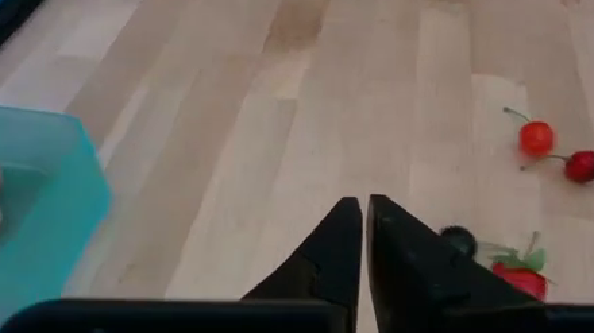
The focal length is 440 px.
Prompt: Drag the small red fruit at column 537, row 132 horizontally toward the nearest side edge of the frame. Which of its sides is at the back, right or left?
(A) left (B) right
Response: (A) left

Prompt: From the camera's view, to catch the small red fruit at column 537, row 132 before it topples sideways into the teal tupperware, put the support on its left or right side?
(A) right (B) left
Response: (B) left

